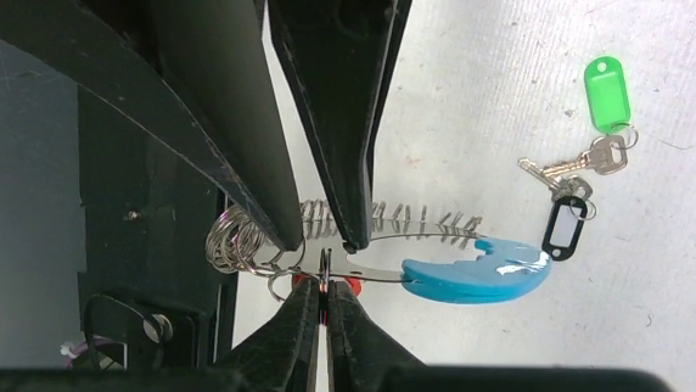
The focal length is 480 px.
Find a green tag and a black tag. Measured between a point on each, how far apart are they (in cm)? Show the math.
Green tag: pixel (606, 94), depth: about 30.8 cm
Black tag: pixel (566, 230), depth: about 33.7 cm
Gap in the image plane: about 8.9 cm
Depth gap = 33.7 - 30.8 = 2.9 cm
Straight-line distance = sqrt(gap in the image plane^2 + depth gap^2) = sqrt(8.9^2 + 2.9^2) = 9.4 cm
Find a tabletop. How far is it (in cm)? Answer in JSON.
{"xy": [529, 38], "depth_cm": 31.2}
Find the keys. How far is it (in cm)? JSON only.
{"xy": [578, 164], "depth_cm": 32.5}
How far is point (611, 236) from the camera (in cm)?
33.4
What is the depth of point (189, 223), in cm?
41.1
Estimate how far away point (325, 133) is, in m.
0.09
